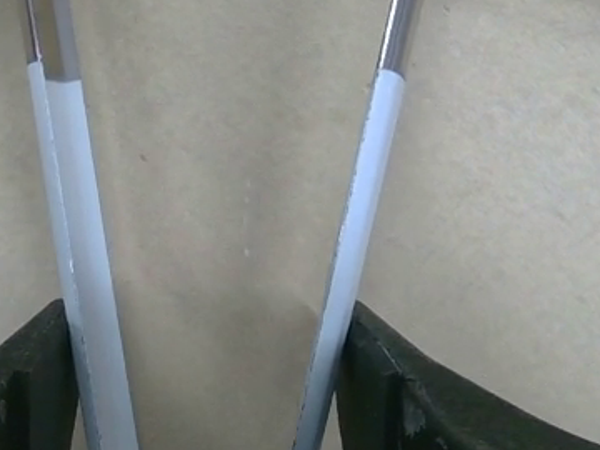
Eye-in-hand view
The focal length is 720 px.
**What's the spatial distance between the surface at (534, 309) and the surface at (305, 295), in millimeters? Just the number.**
52

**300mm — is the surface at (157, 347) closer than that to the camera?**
Yes.

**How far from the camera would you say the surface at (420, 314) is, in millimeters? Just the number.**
166

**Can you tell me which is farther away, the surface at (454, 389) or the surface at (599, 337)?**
surface at (599, 337)

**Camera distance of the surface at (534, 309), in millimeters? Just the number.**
169

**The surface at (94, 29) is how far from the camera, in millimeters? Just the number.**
155

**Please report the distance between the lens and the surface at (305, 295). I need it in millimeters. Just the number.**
162

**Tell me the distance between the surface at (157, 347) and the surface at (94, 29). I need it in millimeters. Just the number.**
72

